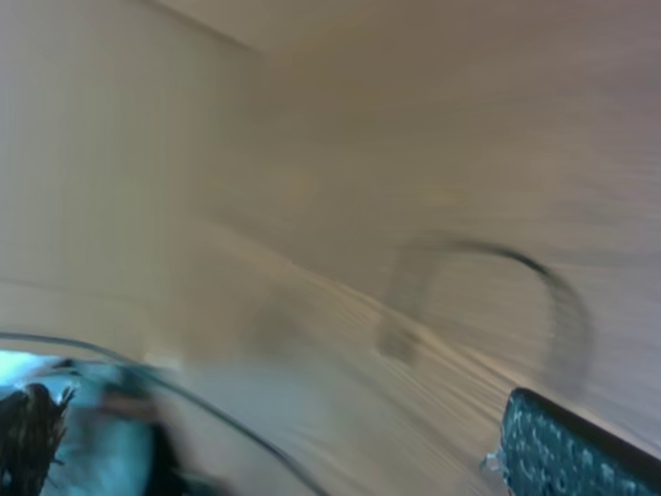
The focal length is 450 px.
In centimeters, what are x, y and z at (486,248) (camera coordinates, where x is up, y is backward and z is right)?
(0.0, -34.8, 11.7)

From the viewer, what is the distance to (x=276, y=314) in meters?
0.569

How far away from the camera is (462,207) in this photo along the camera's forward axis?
373 mm

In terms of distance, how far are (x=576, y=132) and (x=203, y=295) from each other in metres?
0.628

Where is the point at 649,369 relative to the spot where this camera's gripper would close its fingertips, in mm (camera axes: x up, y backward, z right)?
(-31, -162, 180)

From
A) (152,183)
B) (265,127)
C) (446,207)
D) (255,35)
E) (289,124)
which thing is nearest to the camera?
(446,207)

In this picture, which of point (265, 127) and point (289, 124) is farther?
point (265, 127)

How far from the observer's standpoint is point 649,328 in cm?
26.0

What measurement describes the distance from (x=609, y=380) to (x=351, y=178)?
0.306 metres

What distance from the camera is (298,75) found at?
2.100 ft

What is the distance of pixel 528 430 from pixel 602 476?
0.019 m

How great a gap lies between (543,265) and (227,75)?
759 millimetres

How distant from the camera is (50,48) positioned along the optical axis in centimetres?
76.2

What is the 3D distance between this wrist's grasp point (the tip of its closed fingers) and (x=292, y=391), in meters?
0.438

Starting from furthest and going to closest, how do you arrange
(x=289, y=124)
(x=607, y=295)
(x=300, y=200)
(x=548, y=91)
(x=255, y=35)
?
(x=255, y=35) > (x=289, y=124) > (x=300, y=200) > (x=548, y=91) > (x=607, y=295)

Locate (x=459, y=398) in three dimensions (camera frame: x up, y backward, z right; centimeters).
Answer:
(-11.2, -34.3, 9.5)

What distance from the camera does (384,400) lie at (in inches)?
15.74

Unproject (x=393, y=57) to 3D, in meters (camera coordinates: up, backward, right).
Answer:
(0.202, -0.479, 0.065)

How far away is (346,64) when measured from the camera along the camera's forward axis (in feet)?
1.795

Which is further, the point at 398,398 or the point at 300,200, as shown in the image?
the point at 300,200

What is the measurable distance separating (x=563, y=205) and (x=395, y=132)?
19.0 cm

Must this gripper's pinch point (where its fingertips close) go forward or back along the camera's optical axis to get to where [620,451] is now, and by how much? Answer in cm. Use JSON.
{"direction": "back", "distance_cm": 2.4}

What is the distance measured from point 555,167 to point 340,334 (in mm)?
249

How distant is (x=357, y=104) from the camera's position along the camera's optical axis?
513 mm

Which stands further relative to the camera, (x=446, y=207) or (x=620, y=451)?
(x=446, y=207)

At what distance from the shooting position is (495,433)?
0.316 metres

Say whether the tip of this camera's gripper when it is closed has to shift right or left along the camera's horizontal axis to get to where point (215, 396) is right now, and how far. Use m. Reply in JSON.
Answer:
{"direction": "left", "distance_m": 0.166}
